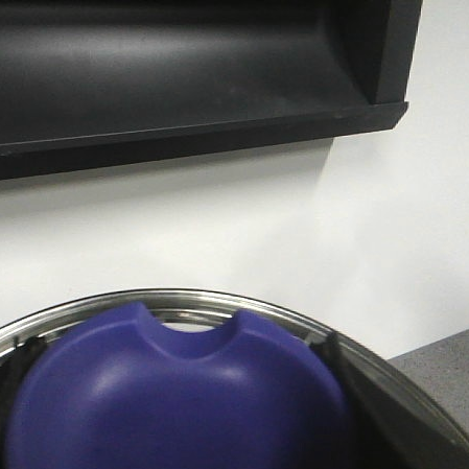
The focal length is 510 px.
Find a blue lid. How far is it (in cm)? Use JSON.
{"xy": [137, 409], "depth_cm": 8.6}
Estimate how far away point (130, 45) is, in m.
0.329
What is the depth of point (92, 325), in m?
0.089
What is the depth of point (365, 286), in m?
0.561
